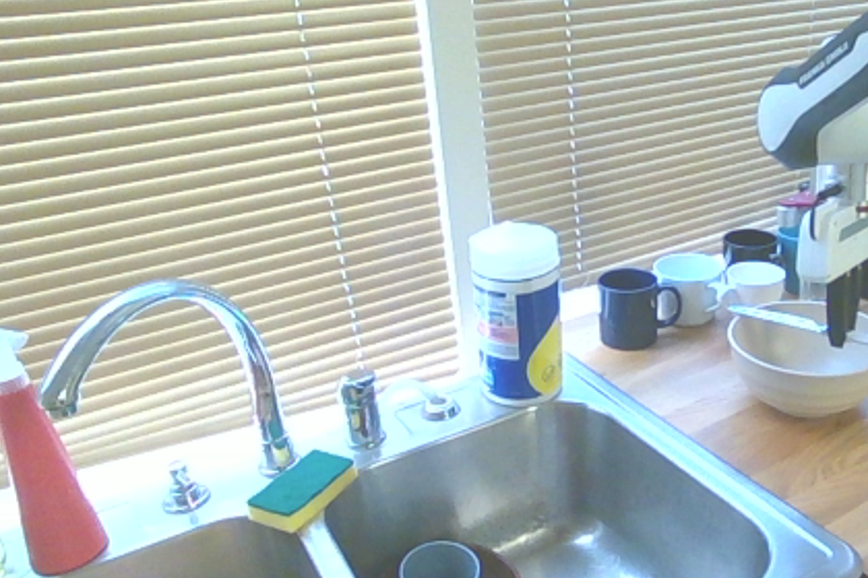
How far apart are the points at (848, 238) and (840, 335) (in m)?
0.127
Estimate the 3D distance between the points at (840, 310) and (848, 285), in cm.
3.1
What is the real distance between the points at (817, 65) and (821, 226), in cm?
20.0
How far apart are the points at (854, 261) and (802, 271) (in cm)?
8.4
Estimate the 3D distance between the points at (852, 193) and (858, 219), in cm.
4.9
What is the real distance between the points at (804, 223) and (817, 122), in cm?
16.0
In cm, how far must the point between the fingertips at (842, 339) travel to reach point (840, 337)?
1.4
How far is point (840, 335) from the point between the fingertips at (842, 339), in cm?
1.6
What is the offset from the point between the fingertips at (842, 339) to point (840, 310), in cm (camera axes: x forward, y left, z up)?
-2.7, 1.2, 3.5
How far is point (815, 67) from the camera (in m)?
0.706
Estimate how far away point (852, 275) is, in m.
0.931
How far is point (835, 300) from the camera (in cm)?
93.4
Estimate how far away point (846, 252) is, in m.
0.887
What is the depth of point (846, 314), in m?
0.934
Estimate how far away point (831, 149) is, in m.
0.772
